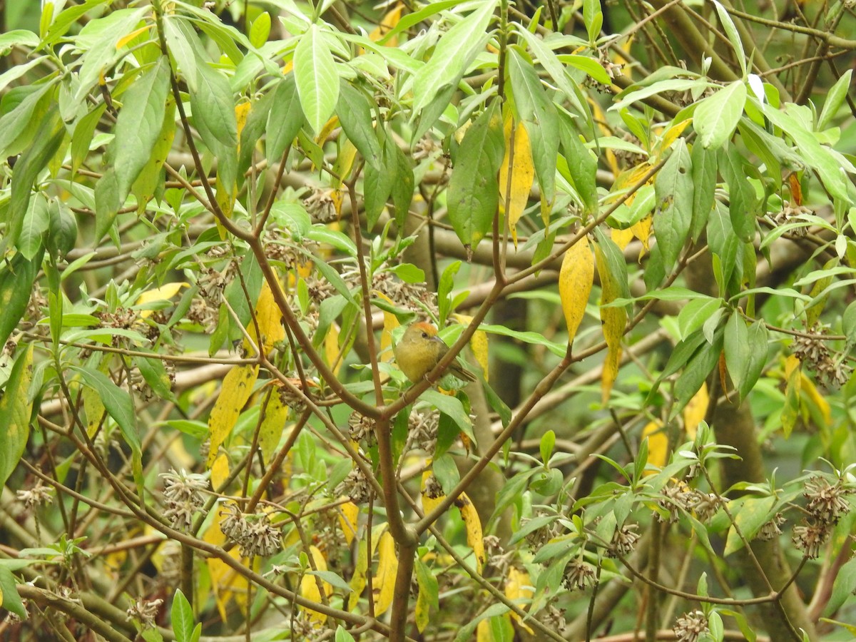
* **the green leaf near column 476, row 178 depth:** 4.6 feet
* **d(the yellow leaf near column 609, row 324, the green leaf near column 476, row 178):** 1.0 feet
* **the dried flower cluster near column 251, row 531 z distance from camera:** 5.5 feet
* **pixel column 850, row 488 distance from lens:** 5.5 feet
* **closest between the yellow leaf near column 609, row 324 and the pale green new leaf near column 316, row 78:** the pale green new leaf
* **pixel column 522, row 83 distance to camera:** 4.4 feet
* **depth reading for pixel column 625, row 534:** 5.6 feet
